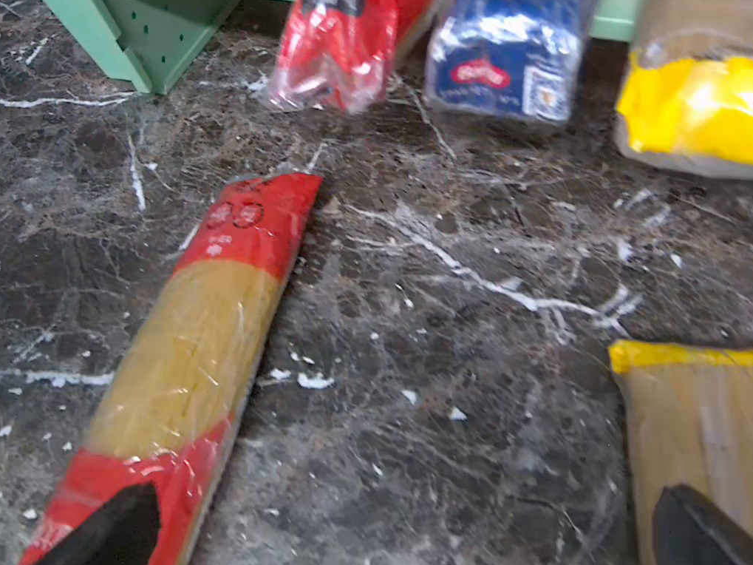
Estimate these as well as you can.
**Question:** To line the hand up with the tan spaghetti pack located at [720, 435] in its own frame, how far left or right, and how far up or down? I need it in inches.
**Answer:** Right 5.9 inches / down 3.9 inches.

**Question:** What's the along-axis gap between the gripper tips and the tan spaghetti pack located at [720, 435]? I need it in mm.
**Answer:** Roughly 103 millimetres.

